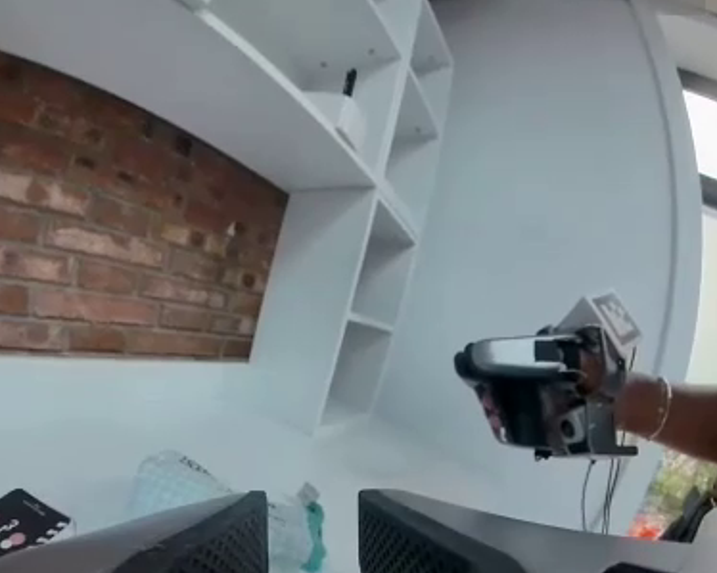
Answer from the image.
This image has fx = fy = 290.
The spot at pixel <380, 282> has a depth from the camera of 0.82 m.
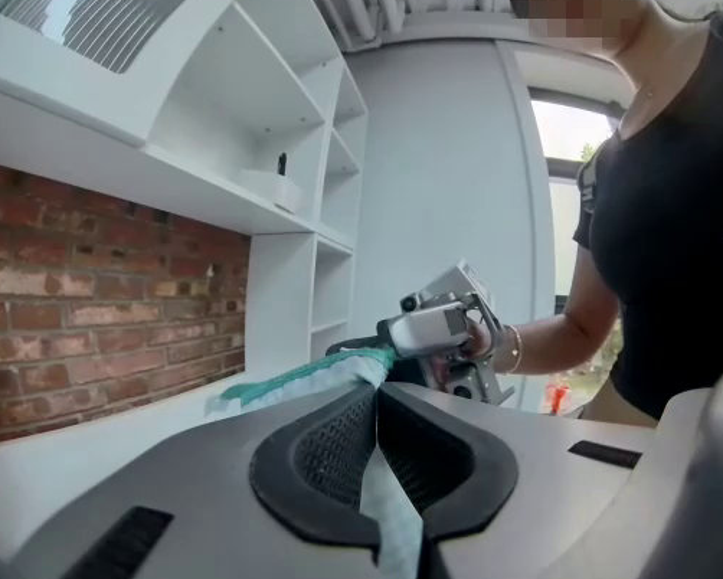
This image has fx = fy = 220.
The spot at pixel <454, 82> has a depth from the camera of 0.83 m.
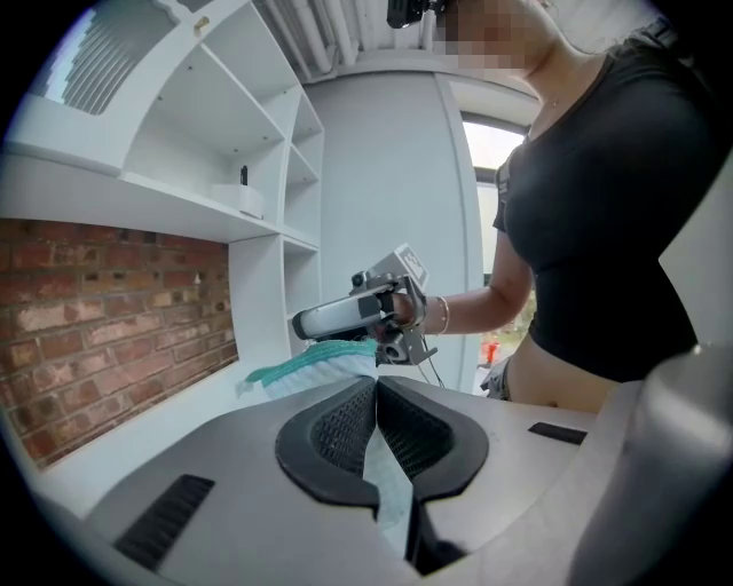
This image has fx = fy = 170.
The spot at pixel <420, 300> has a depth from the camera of 0.20 m.
